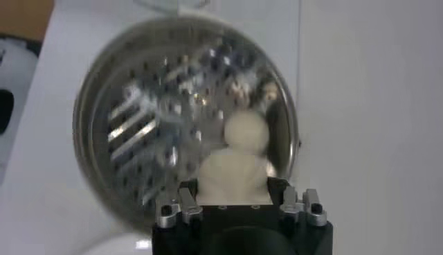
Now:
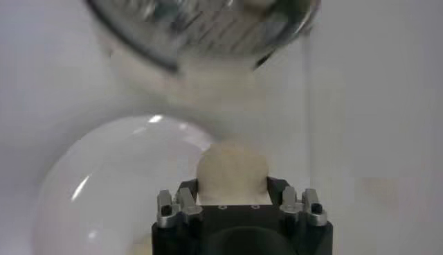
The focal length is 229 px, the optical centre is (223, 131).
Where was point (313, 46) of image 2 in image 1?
[302, 151]
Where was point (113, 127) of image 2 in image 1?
[108, 241]
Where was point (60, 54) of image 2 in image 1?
[74, 172]
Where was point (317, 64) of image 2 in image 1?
[305, 170]
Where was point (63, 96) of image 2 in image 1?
[70, 209]
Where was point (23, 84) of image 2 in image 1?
[39, 200]
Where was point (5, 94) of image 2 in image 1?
[23, 210]
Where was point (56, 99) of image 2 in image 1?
[64, 212]
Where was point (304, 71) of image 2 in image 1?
[292, 176]
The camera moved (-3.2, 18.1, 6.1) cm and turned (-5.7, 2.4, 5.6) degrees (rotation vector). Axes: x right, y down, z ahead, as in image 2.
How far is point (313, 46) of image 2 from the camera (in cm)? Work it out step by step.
In image 1: (302, 151)
Lens distortion: small
Without the rotation = (302, 151) rotated by (5.7, -2.4, -5.6) degrees = (292, 121)
Parallax in y = 121 - 46 = 75 px
Pixels from centre = 121 - 131 = -10 px
Depth = (focal length * move down - pixels from centre * move ahead) / parallax = (229 * 18.1 - (-10) * 6.1) / 75 = (4144.9 - (-61)) / 75 = 4205.9 / 75 = 56.1 cm
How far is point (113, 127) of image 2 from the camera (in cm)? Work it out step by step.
In image 1: (108, 241)
Lens distortion: small
Without the rotation = (108, 241) rotated by (5.7, -2.4, -5.6) degrees = (111, 227)
Parallax in y = 227 - 127 = 100 px
Pixels from centre = 227 - 131 = 96 px
Depth = (focal length * move down - pixels from centre * move ahead) / parallax = (229 * 18.1 - 96 * 6.1) / 100 = (4144.9 - 585.6) / 100 = 3559.3 / 100 = 35.6 cm
